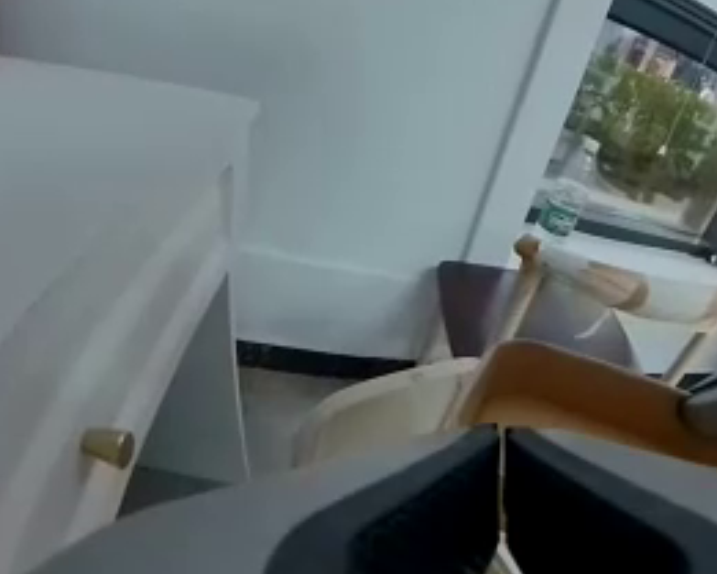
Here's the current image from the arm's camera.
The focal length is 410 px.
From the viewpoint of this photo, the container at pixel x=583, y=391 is 0.234m away.
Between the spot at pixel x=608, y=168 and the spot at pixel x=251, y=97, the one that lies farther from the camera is the spot at pixel x=608, y=168.
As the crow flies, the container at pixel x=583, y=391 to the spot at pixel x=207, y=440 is 0.688m.
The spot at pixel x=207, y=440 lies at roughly 0.750m from the camera.
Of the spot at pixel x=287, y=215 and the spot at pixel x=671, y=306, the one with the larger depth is the spot at pixel x=287, y=215.
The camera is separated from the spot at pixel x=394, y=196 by 0.793m.
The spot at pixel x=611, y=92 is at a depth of 0.919m.
